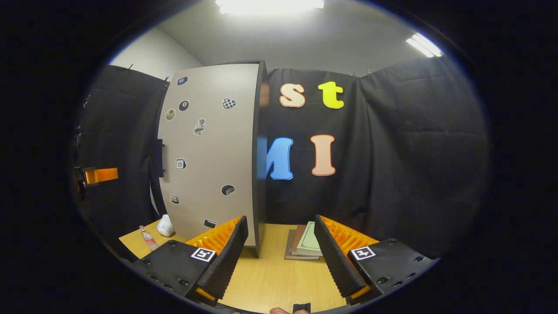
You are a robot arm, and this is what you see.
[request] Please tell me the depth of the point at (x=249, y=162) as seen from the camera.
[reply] Estimated at 0.415 meters.
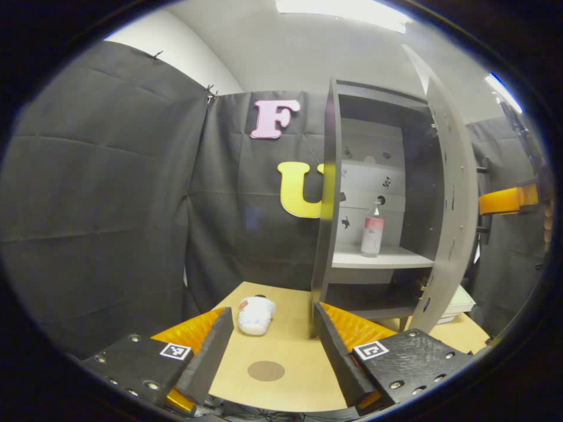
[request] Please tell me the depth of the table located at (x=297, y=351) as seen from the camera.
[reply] Estimated at 0.455 meters.
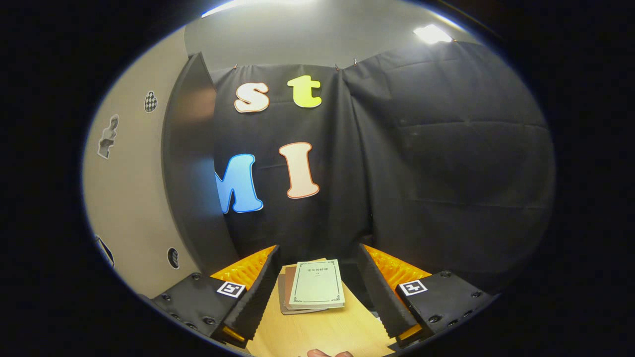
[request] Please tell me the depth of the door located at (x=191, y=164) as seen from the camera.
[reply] Estimated at 0.289 meters.
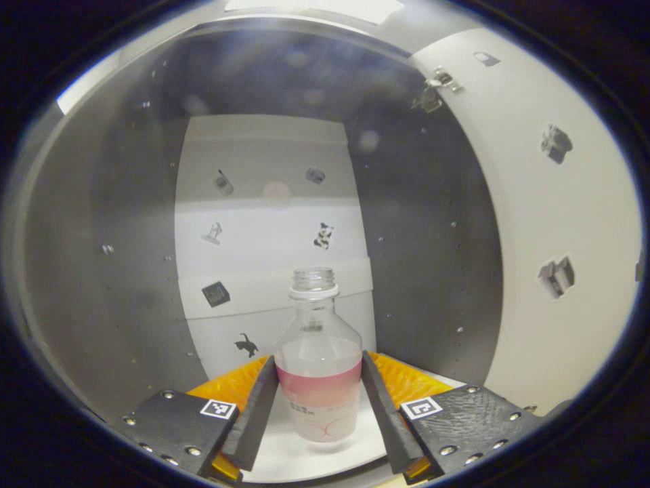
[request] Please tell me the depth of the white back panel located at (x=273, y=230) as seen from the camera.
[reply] Estimated at 0.385 meters.
